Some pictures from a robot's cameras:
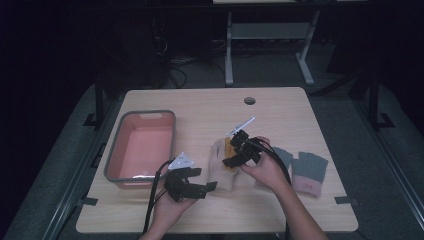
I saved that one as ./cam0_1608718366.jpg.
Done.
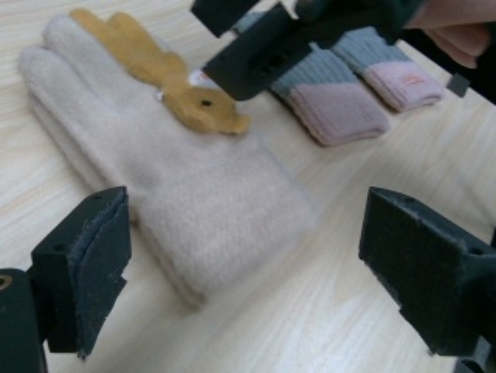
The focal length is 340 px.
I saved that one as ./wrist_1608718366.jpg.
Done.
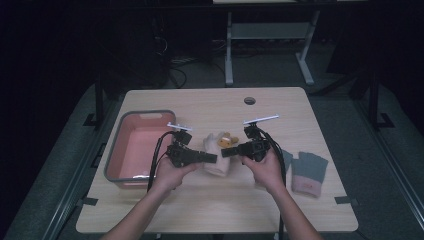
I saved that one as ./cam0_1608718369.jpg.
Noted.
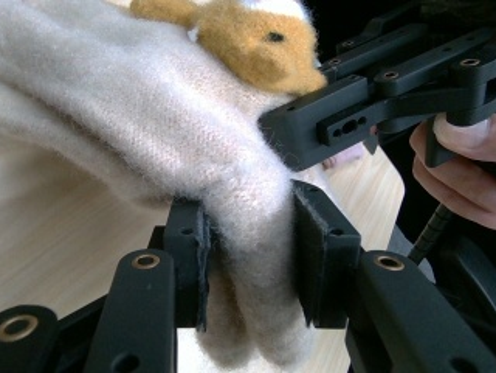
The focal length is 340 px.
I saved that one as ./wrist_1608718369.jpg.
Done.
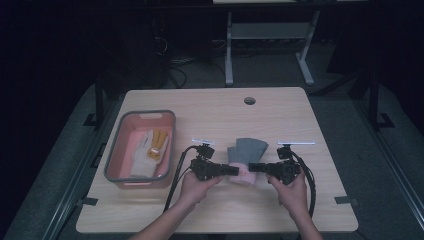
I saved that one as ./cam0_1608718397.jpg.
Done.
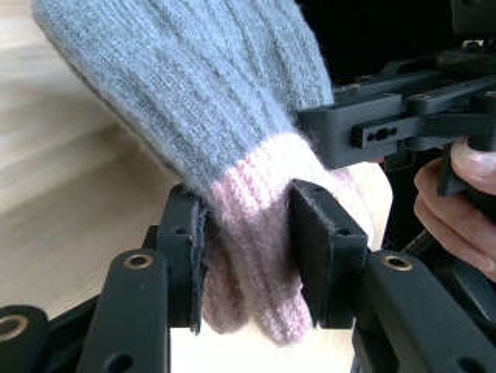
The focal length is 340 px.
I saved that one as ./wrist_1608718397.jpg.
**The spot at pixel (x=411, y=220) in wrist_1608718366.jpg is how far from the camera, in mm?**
85 mm

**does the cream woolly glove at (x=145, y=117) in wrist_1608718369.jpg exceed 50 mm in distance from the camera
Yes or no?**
yes

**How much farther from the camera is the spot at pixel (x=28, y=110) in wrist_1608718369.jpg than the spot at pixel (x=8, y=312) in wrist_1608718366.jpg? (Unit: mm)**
38 mm

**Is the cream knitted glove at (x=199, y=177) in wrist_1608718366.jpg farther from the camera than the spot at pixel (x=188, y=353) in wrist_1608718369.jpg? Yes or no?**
no

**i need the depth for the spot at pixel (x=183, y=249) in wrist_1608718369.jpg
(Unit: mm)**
73 mm

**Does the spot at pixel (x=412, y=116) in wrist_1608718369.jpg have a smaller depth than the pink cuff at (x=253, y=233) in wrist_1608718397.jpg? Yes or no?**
no

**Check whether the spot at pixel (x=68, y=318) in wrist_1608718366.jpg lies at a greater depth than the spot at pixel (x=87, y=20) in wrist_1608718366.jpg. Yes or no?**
no

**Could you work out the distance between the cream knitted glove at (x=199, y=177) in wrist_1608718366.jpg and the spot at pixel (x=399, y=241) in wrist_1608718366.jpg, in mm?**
95 mm

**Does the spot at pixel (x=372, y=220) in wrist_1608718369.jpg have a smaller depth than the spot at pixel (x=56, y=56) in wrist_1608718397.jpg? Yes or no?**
no

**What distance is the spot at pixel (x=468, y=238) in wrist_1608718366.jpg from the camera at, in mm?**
75 mm

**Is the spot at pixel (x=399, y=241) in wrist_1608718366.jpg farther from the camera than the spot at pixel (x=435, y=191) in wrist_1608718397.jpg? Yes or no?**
no

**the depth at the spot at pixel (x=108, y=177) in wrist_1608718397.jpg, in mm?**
156 mm

